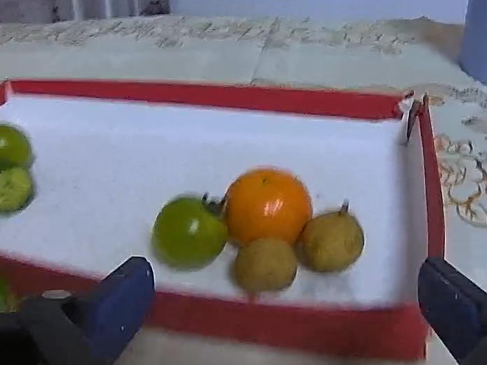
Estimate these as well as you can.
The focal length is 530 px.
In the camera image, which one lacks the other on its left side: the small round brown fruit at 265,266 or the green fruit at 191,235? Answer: The green fruit
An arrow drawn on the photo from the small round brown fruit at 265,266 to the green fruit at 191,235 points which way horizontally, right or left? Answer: Left
